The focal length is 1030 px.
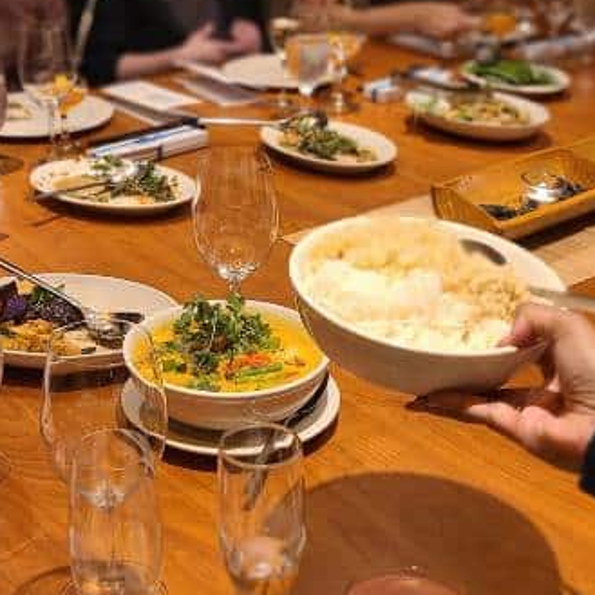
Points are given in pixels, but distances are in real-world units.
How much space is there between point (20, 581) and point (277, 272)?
740 millimetres

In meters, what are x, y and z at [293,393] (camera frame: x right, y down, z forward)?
(0.00, 0.11, 1.16)

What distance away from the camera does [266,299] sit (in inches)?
59.6

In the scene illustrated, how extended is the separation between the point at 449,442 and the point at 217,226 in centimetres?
44

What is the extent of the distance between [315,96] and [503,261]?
146 centimetres

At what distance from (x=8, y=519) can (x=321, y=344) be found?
379mm

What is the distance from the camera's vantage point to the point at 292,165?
2.08 meters

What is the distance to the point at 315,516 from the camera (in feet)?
3.58

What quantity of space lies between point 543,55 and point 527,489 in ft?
6.59

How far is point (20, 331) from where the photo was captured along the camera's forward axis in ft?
4.39

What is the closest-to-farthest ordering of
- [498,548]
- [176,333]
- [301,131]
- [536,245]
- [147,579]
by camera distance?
[147,579] → [498,548] → [176,333] → [536,245] → [301,131]

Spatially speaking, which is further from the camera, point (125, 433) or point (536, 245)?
point (536, 245)

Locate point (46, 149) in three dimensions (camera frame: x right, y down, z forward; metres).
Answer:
(-0.53, -0.31, 2.12)

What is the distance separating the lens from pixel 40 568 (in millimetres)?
1004

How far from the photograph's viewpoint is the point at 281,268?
1.62 metres

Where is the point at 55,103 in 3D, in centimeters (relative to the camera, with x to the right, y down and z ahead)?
(-49, -39, 206)

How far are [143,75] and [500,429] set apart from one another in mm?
2164

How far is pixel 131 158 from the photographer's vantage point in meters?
2.01

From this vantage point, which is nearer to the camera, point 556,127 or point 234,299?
point 234,299

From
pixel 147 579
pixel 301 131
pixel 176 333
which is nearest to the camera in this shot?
pixel 147 579

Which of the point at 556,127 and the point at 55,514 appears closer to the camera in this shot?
the point at 55,514

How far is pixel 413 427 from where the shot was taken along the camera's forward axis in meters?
1.25

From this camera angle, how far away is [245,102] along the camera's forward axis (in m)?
2.45
